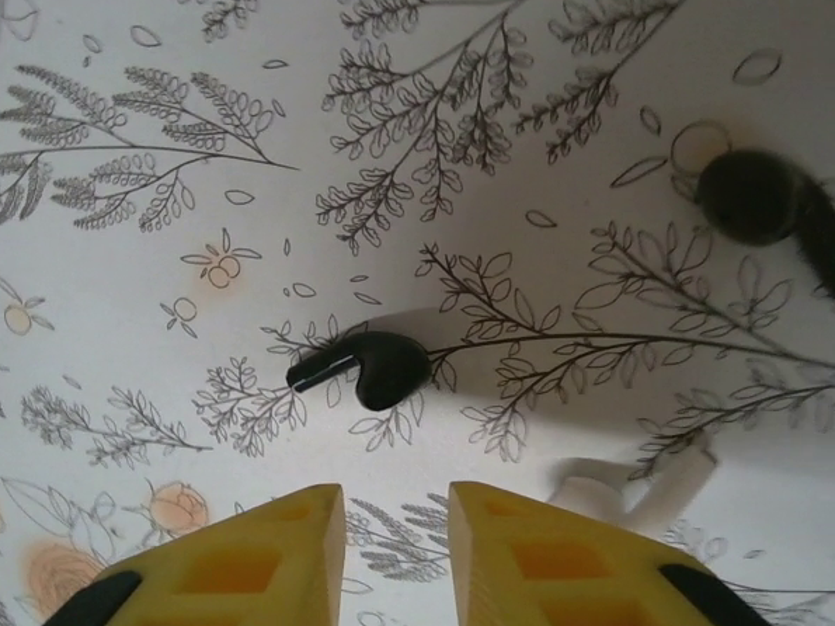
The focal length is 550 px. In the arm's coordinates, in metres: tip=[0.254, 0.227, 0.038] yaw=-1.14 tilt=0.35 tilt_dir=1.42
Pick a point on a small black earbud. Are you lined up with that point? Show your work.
Small black earbud: at (393, 362)
Spot straight below the gripper: (431, 434)
Offset right in the picture ~ -0.006 m
Offset up in the picture ~ 0.018 m
Picture right, in the arm's axes = (cos(yaw), sin(yaw)) = (cos(-1.14), sin(-1.14)) = (0.418, -0.909)
Picture up, in the arm's axes = (-sin(yaw), cos(yaw)) = (0.909, 0.418)
Move = offset right * picture right + offset up * picture up = -0.006 * (0.418, -0.909) + 0.018 * (0.909, 0.418) = (0.014, 0.013) m
New position = tip + move = (0.254, 0.227) + (0.014, 0.013) = (0.268, 0.240) m
Distance to move = sqrt(0.014**2 + 0.013**2) = 0.019 m
Lined up (within 0.02 m)? 0.019 < 0.02, so yes
